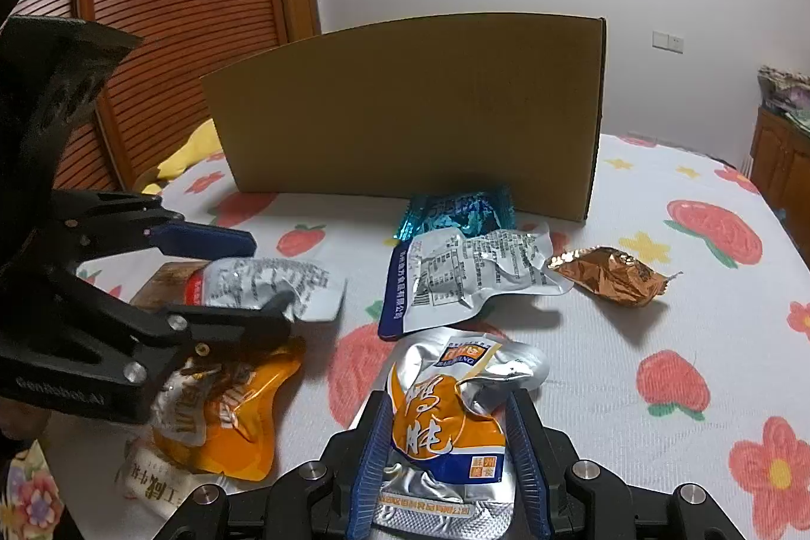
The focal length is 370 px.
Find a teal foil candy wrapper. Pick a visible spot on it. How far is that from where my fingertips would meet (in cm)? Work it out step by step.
Where the fingertips would meet: at (452, 410), depth: about 12.9 cm
Teal foil candy wrapper: at (482, 212), depth: about 19.6 cm
Ahead = object depth - fingertip depth = 19.6 - 12.9 = 6.7 cm
Right of the fingertips: about 1.7 cm
Down from the fingertips: about -9.0 cm
Total distance = sqrt(ahead^2 + right^2 + down^2) = sqrt(6.7^2 + 1.7^2 + (-9.0)^2) = 11.3 cm
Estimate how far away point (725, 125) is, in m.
1.379
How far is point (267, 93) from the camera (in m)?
0.204
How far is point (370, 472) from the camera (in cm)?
8.6
